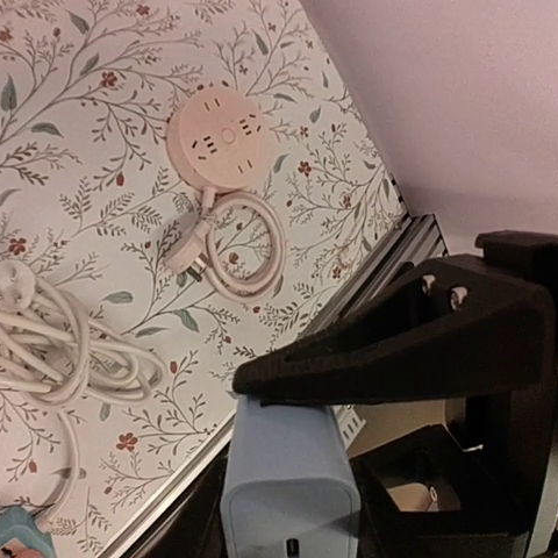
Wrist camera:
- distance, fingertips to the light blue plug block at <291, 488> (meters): 0.027
